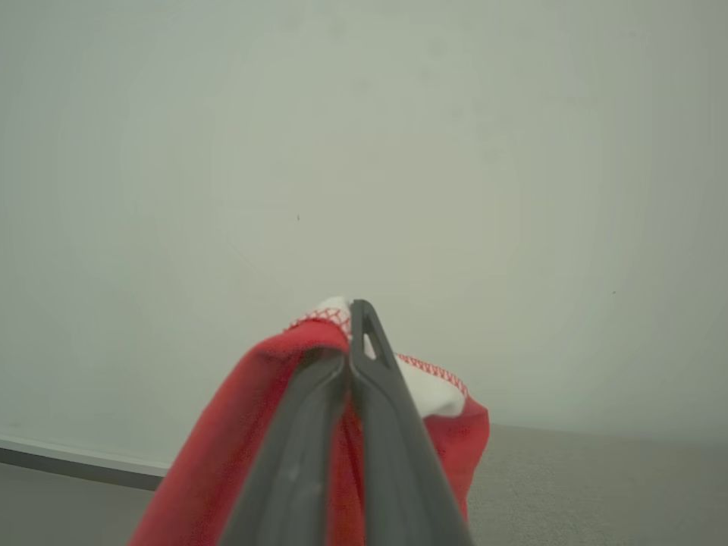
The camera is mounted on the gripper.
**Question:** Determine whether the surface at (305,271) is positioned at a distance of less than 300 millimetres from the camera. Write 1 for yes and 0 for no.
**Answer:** 0

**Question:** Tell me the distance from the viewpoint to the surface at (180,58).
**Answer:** approximately 583 millimetres

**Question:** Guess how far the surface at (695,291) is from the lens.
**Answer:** approximately 611 millimetres

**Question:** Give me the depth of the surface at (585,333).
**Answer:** approximately 634 millimetres

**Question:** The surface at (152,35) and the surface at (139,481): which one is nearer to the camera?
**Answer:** the surface at (152,35)

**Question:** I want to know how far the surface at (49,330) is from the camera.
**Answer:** approximately 656 millimetres

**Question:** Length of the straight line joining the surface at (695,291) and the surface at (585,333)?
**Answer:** approximately 194 millimetres

